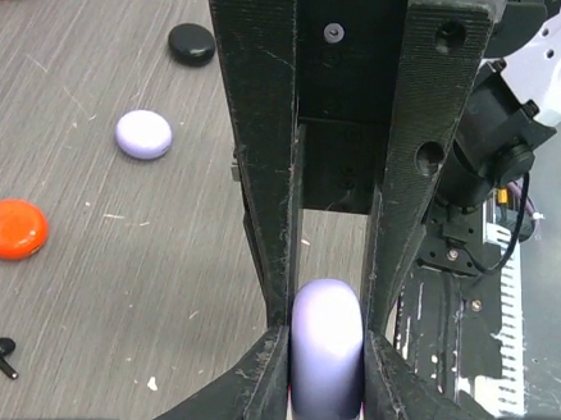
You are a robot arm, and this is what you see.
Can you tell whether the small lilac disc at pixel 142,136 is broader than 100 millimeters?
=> no
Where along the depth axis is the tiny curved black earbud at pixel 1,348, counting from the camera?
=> 359 millimeters
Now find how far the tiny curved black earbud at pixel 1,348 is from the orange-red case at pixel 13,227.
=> 96 millimeters
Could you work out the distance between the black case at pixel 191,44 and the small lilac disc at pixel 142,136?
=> 133 millimeters
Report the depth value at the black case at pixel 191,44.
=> 514 millimeters
